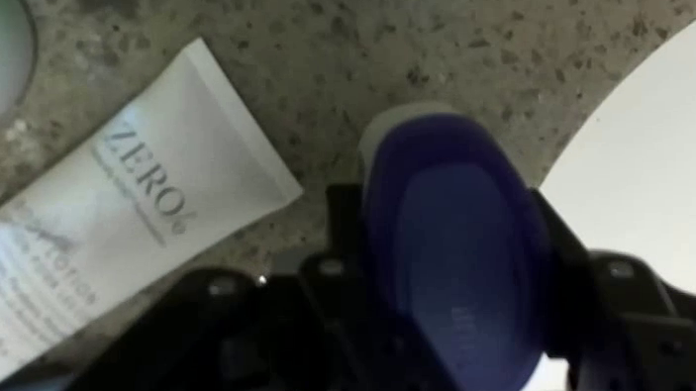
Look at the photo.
Input: If you measured from the camera, would the counter at (343, 13) or the white lotion tube at (96, 231) be closer?
Output: The white lotion tube
Input: If you measured from the camera, would the spot at (232, 111) or the spot at (483, 369) be closer?
Output: The spot at (483, 369)
Input: If you measured from the camera, would the spot at (312, 11) or the spot at (6, 243) be closer?
Output: The spot at (6, 243)
Input: If you measured from the camera, would the spot at (673, 330) or the spot at (41, 287) be closer?
Output: The spot at (673, 330)
Input: Find the depth of the spot at (201, 201).
Output: 16.6 centimetres
Input: Tell me how far it is between the white lotion tube at (96, 231) and the counter at (343, 13).
Output: 7.9 centimetres
Input: Tell me the distance between the spot at (483, 369) and the spot at (6, 243).
Output: 10.2 centimetres
Input: Could you work out the distance between the spot at (232, 111) and the spot at (673, 330)?
Output: 10.5 centimetres
